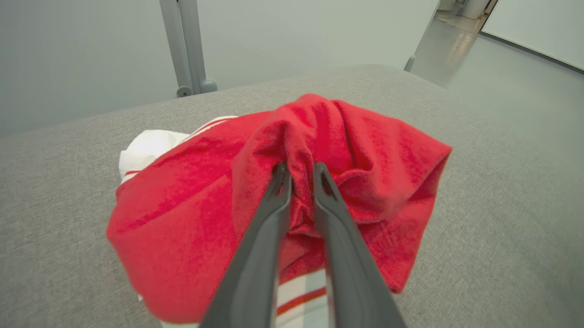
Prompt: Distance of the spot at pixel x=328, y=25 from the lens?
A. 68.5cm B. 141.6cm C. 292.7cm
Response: A

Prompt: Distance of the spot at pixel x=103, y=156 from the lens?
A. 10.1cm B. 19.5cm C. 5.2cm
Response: B

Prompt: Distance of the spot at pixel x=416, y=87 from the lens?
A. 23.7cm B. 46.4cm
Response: B

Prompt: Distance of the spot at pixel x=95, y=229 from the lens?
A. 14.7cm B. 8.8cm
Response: A

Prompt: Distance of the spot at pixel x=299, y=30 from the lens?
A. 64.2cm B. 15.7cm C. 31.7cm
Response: A

